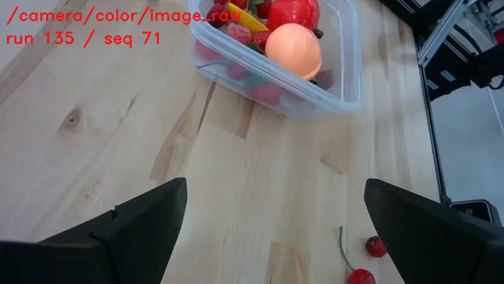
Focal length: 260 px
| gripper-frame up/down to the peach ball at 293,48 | up: 2.3in |
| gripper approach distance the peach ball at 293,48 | 5.5in |
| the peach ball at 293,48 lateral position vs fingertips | right: 0.9in |
